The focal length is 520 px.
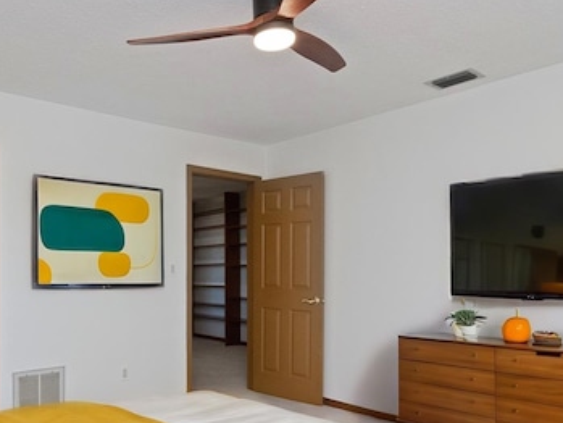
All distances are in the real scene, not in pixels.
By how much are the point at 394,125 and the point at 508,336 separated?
6.36 ft

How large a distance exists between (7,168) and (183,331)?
2.13m

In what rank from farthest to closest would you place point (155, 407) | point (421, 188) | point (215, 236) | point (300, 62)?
point (215, 236) → point (421, 188) → point (300, 62) → point (155, 407)

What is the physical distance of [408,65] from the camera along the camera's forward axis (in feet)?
12.0

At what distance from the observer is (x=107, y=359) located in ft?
13.7

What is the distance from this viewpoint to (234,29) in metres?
2.36

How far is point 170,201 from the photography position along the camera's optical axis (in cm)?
481

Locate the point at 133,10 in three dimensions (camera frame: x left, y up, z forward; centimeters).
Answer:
(77, 102, 271)

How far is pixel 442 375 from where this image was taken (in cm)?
365

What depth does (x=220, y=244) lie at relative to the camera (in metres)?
8.97

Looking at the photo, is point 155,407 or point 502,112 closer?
point 155,407

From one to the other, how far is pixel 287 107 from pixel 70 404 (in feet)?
9.54

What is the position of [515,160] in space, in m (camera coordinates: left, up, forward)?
(-1.60, 0.33, 3.97)

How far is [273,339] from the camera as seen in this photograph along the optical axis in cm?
530

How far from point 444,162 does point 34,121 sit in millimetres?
3205

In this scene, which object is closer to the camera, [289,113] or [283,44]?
[283,44]

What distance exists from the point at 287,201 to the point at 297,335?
4.34ft

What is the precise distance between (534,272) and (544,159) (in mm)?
764

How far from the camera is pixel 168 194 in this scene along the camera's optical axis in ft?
15.8

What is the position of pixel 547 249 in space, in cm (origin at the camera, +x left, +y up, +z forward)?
(-170, -26, 366)

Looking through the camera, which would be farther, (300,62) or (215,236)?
(215,236)

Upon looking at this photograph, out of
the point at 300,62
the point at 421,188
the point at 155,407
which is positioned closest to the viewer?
the point at 155,407

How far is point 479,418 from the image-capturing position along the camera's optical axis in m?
3.44
